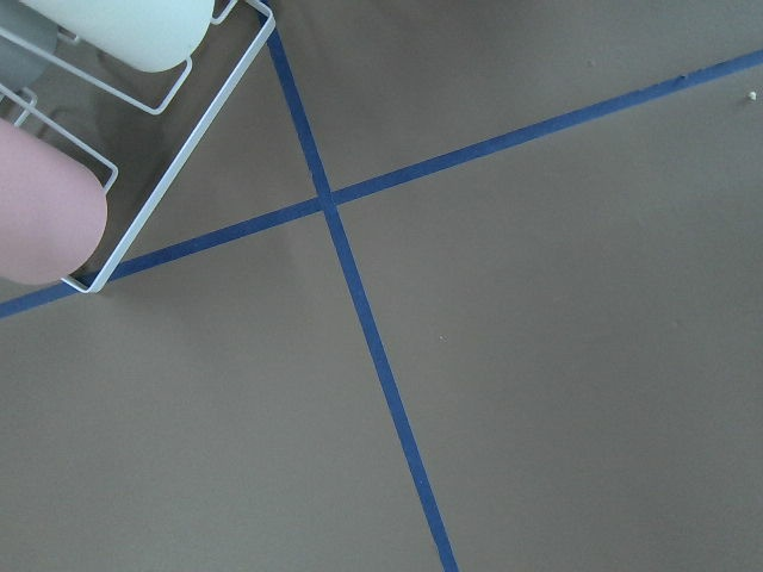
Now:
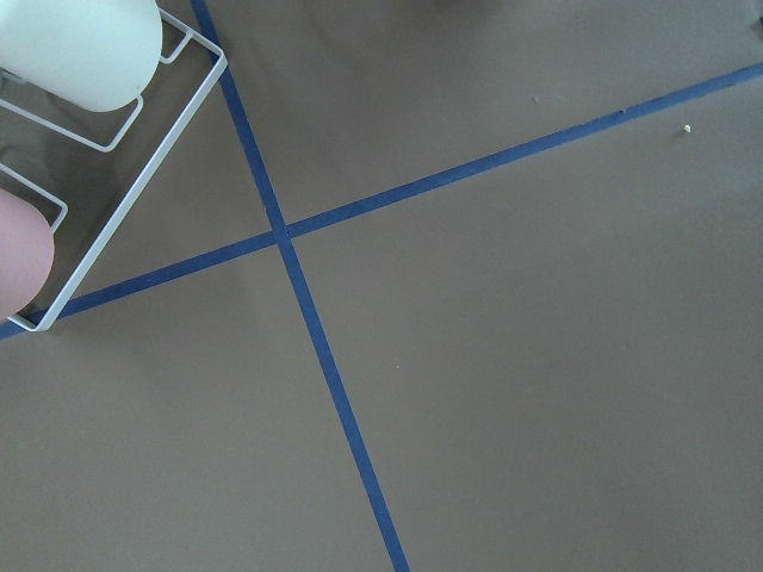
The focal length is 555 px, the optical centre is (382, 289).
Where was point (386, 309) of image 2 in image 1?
[431, 278]
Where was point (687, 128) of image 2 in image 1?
[752, 95]
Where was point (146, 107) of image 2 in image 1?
[194, 69]
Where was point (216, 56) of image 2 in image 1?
[264, 17]
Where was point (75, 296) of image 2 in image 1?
[126, 258]
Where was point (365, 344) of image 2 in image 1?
[409, 314]
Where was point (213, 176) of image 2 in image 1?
[260, 141]
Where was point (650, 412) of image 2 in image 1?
[700, 391]
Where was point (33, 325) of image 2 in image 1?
[85, 287]
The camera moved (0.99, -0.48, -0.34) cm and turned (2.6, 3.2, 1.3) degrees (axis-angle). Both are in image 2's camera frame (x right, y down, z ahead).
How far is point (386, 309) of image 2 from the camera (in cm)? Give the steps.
Same point in image 1: (431, 278)
Lens distortion: small
Corrected for the turn = (431, 278) rotated by (-2.6, -3.2, -1.3) degrees = (400, 302)
Shift in x = 400 - 386 = 14 px
Pixels from centre = 400 - 382 = 18 px
Depth = (focal length · move right - pixels from centre · move ahead) / shift = (555 · 0.99 - 18 · (-0.34)) / 14 = (549.45 - (-6.12)) / 14 = 555.57 / 14 = 39.7 cm
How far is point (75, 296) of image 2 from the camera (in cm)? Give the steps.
Same point in image 1: (126, 258)
Lens distortion: small
Corrected for the turn = (126, 258) rotated by (-2.6, -3.2, -1.3) degrees = (87, 289)
Shift in x = 87 - 75 = 12 px
Pixels from centre = 87 - 382 = -295 px
Depth = (focal length · move right - pixels from centre · move ahead) / shift = (555 · 0.99 - (-295) · (-0.34)) / 12 = (549.45 - 100.3) / 12 = 449.15 / 12 = 37.4 cm
